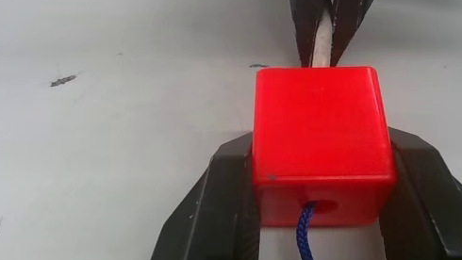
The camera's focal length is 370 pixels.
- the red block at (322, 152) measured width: 3 cm
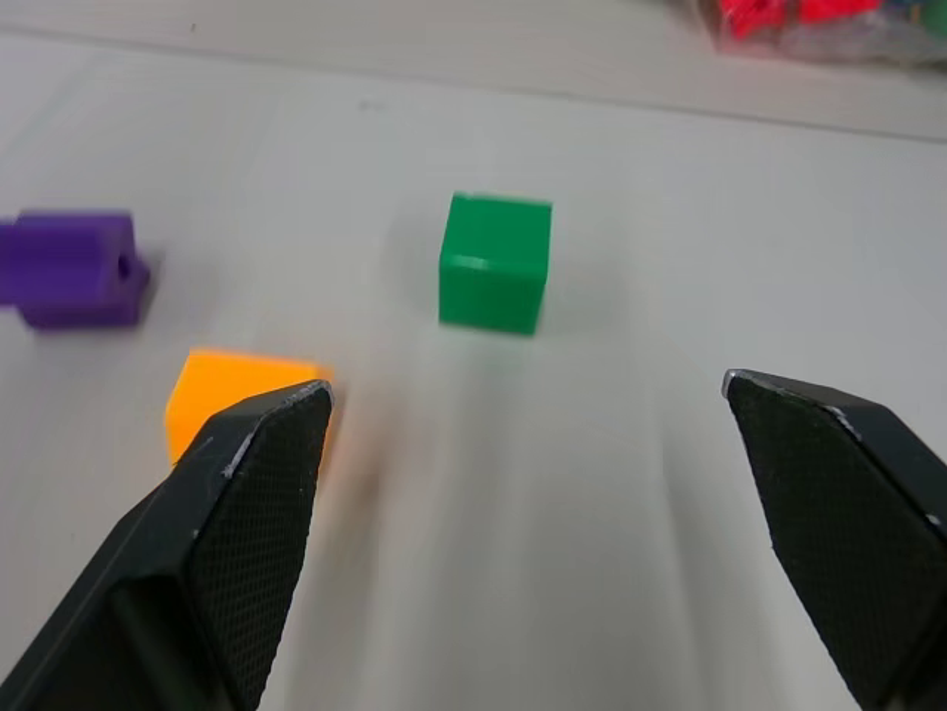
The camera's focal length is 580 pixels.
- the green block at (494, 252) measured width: 3 cm
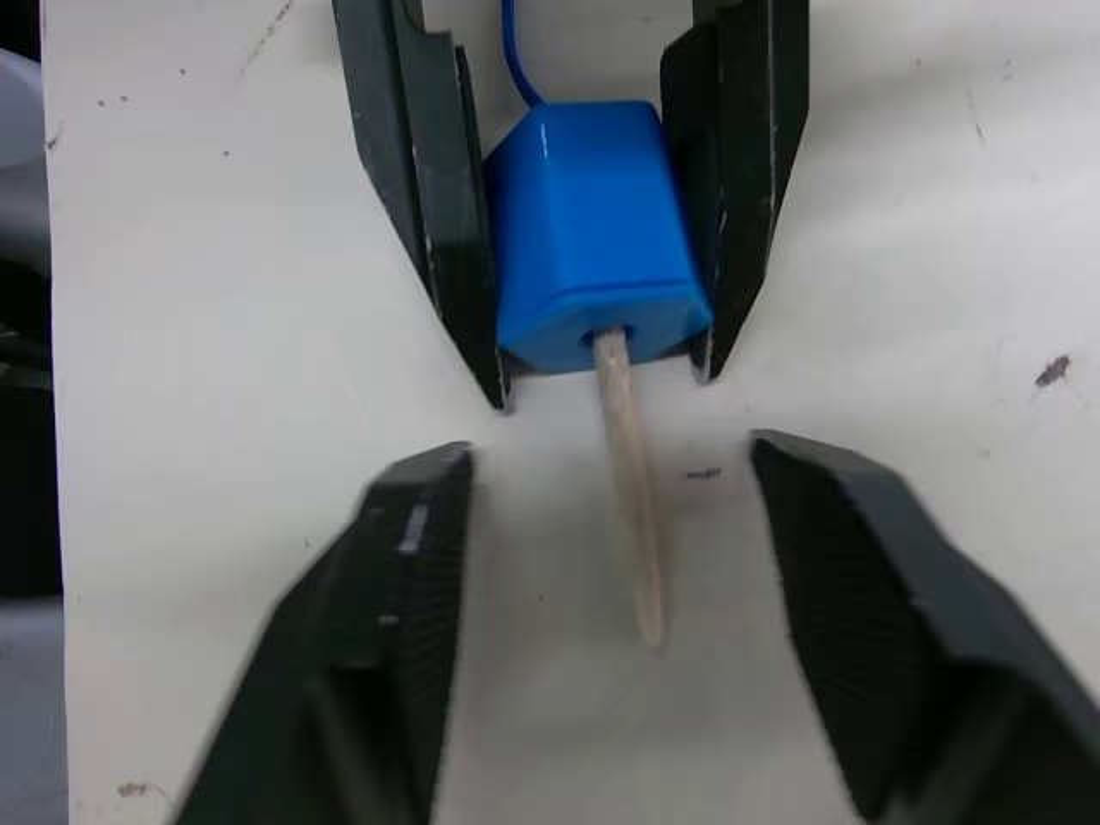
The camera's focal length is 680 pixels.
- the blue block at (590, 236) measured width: 3 cm
